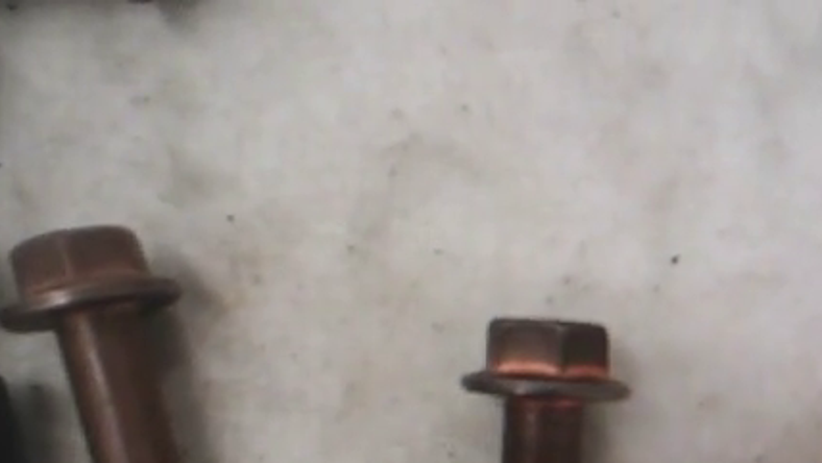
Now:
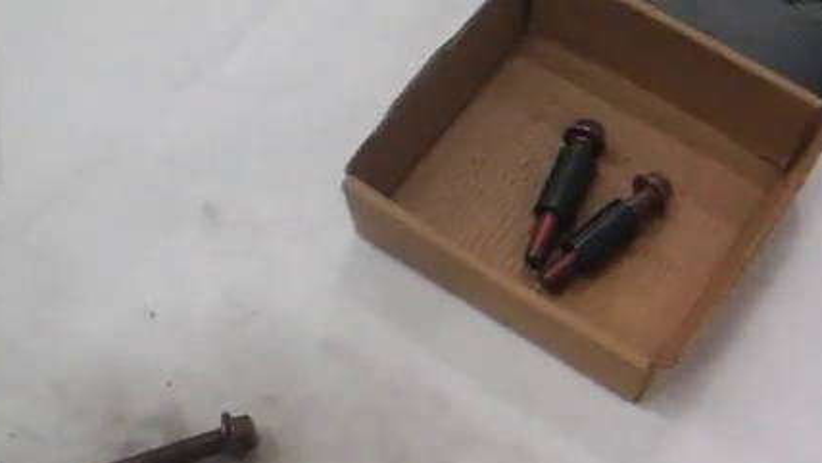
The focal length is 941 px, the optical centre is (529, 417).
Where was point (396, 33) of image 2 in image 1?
out of view
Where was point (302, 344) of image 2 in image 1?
out of view
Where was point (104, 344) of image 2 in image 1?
out of view
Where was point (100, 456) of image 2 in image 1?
out of view
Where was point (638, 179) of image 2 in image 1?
out of view
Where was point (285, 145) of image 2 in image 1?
out of view
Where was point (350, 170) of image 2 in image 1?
out of view
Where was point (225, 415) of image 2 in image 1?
out of view
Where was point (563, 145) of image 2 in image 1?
out of view
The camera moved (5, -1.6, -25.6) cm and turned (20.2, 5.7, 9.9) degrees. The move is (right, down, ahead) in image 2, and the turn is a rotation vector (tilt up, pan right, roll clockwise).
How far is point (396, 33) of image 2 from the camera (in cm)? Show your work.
Match in image 1: out of view, so can't triangulate
Depth by eye ≈ 46.5 cm
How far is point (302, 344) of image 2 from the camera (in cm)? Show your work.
Match in image 1: out of view, so can't triangulate
Depth by eye ≈ 40.6 cm
